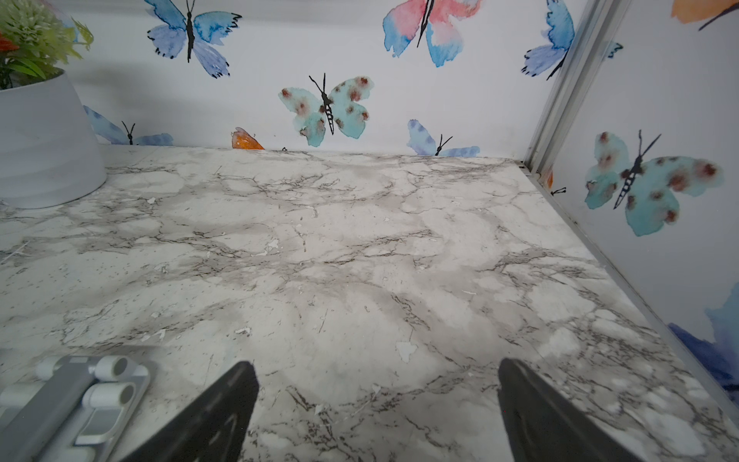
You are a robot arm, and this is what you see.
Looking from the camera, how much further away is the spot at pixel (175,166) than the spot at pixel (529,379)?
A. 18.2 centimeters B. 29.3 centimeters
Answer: B. 29.3 centimeters
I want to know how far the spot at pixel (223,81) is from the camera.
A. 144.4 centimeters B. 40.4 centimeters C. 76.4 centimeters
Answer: B. 40.4 centimeters
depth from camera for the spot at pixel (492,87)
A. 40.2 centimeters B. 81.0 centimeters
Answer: A. 40.2 centimeters
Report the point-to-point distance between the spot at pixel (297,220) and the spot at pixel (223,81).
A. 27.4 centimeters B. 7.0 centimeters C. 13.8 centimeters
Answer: A. 27.4 centimeters
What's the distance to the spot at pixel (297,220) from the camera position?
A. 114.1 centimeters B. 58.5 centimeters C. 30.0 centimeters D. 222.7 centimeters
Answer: C. 30.0 centimeters
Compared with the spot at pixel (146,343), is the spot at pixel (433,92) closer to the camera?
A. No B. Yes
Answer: A. No
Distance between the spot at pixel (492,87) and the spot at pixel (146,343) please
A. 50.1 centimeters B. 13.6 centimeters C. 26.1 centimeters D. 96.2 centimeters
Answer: A. 50.1 centimeters
